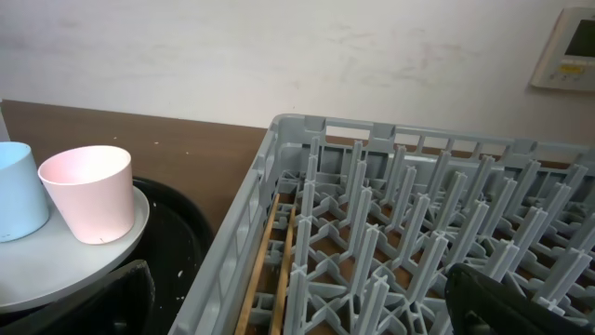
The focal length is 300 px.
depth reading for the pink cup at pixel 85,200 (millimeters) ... 274
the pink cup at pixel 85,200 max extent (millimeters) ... 100
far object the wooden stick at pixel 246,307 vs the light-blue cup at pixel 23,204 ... light-blue cup
